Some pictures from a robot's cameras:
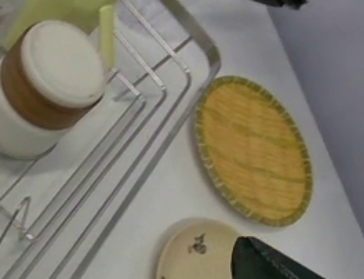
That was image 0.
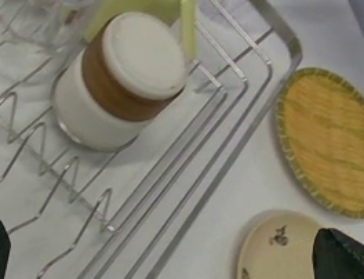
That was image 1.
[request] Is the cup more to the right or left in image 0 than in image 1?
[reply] left
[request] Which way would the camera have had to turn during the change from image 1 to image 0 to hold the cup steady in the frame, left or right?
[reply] left
